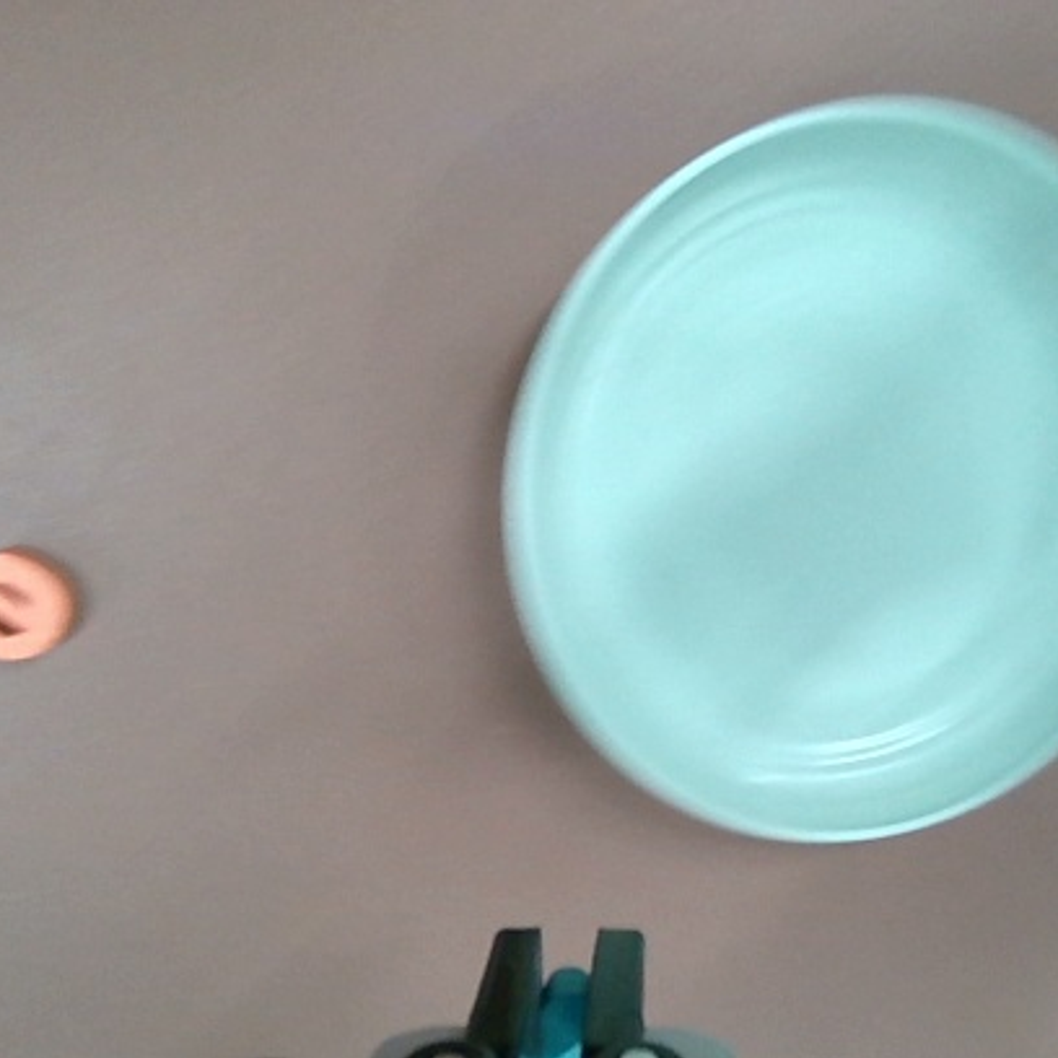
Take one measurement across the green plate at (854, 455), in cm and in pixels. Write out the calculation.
True size: about 20.0 cm
Edge pixels: (855, 102), (855, 838)
Size in pixels = 838 - 102 = 736 px
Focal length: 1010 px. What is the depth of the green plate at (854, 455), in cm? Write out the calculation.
Depth = focal length * true size / size in pixels = 1010 * 20.0 / 736 = 27.4 cm
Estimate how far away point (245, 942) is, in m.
0.29
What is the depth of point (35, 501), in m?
0.25
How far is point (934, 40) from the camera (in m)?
0.27
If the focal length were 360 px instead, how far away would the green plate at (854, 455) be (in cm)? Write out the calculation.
Depth = focal length * true size / size in pixels = 360 * 20.0 / 736 = 9.8 cm
